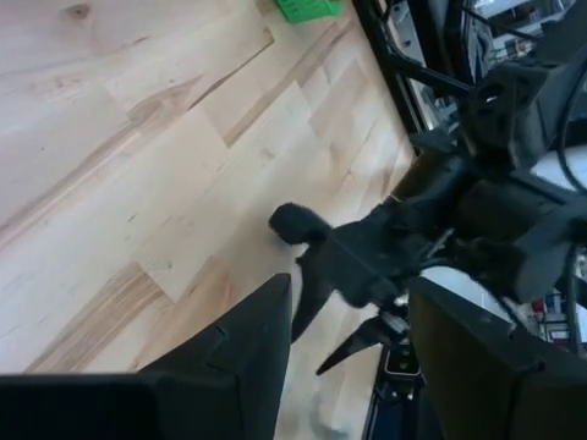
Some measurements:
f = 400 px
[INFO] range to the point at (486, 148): 27.2 cm
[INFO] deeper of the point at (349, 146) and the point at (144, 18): the point at (349, 146)
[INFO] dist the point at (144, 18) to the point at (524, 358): 31.6 cm
